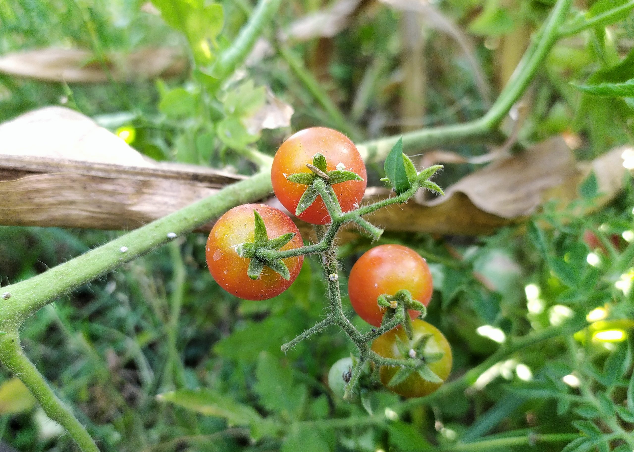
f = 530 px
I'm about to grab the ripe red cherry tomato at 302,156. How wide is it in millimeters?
20

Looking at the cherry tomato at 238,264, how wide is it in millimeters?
20

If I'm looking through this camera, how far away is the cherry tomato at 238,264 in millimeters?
110

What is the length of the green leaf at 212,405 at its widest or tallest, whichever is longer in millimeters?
32

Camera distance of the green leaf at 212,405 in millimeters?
160

